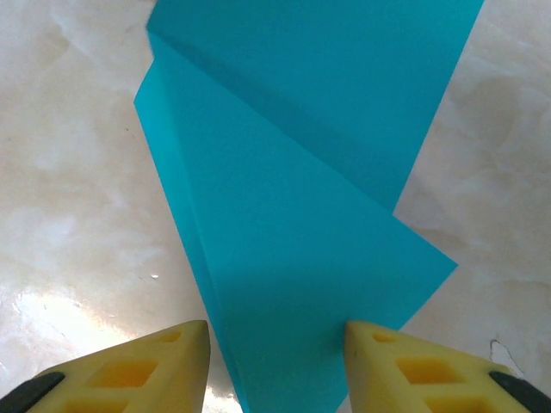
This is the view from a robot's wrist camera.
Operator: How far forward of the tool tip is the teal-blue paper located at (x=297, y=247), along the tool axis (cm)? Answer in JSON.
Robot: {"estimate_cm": 1.5}
